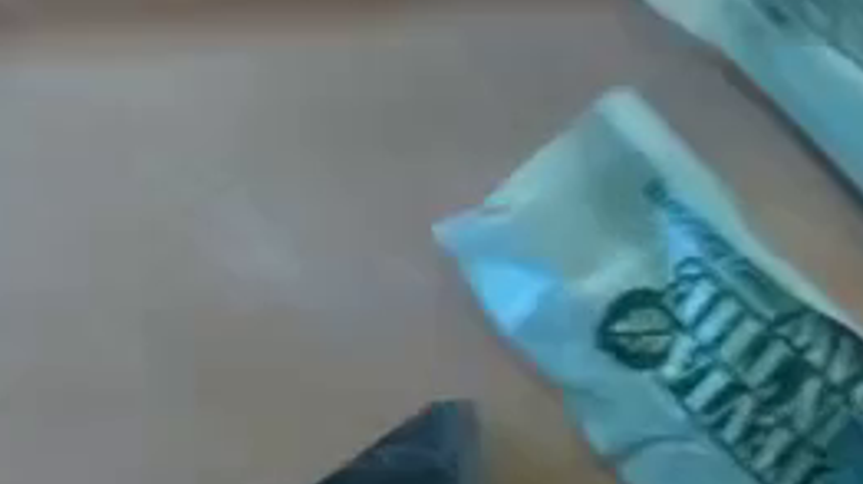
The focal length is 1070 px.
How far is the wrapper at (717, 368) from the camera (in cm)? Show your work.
True span ≈ 2.7 cm
Edges: (603, 460), (814, 291)
Span in pixels = √((814 - 603)² + (460 - 291)²) = 270 px
Distance from the camera = focal length · true span / span in pixels = 1070 · 2.7 / 270 = 10.7 cm
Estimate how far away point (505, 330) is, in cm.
10.6
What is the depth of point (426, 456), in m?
0.093
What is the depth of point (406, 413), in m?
0.106
